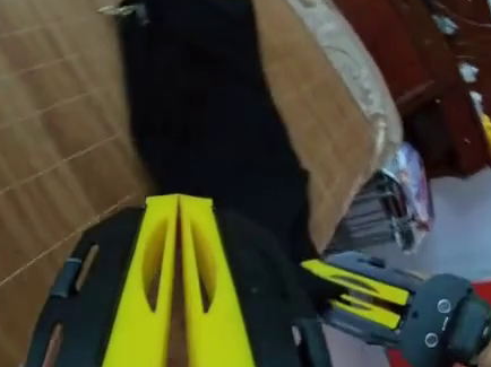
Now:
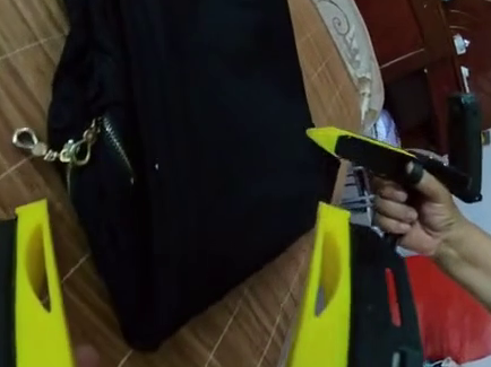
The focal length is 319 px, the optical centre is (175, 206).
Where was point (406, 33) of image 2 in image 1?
[415, 69]
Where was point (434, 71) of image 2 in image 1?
[446, 100]
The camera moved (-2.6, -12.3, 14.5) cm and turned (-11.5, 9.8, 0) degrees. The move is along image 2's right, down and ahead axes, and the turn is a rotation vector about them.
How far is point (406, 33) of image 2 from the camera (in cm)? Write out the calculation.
In image 1: (415, 69)
Lens distortion: too large to triangulate
Estimated depth: about 73.8 cm
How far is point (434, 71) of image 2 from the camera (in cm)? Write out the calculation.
In image 1: (446, 100)
Lens distortion: too large to triangulate
Estimated depth: about 77.5 cm
